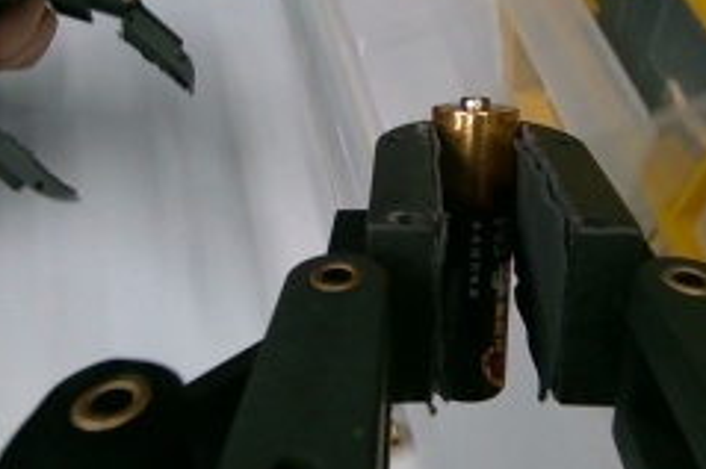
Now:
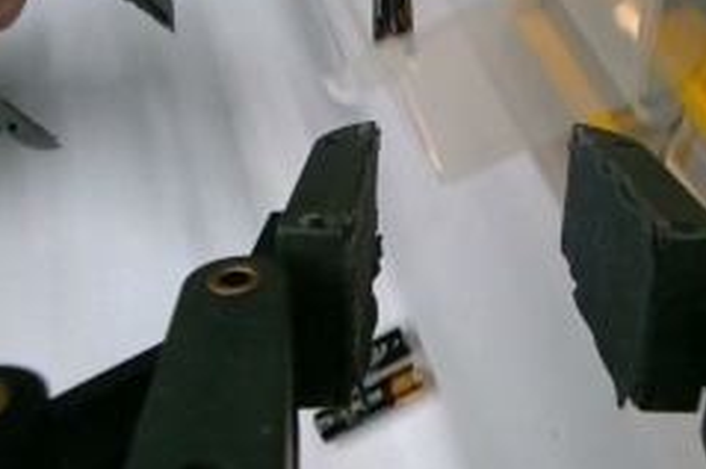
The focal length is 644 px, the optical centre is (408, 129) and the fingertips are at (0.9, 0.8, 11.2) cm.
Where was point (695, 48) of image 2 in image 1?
[670, 189]
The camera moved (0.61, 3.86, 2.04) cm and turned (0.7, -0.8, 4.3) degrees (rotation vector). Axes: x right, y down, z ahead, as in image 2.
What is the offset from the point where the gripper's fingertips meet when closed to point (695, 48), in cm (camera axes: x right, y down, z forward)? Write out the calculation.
Same point in image 1: (670, 189)
Lens distortion: small
With the camera's turn undone = (670, 189) rotated by (-0.7, 0.8, -4.3) degrees = (685, 177)
Shift in y = 177 - 48 = 129 px
Pixels from centre = 177 - 129 = 48 px
Depth = (focal length * move down - pixels from centre * move ahead) / shift = (644 * 3.86 - 48 * 2.04) / 129 = (2485.84 - 97.92) / 129 = 2387.92 / 129 = 18.5 cm
Right of the camera = (x - centre x) * depth / focal length = (695 - 408) * 18.5 / 644 = 8.2 cm
Down from the camera = (y - centre y) * depth / focal length = (48 - 129) * 18.5 / 644 = -2.3 cm
From the fingertips = (right, down, depth) - fingertips = (8.2, -2.3, 18.5) - (0.9, 0.8, 11.2) = (7.3, -3.1, 7.3) cm
Between the fingers? no
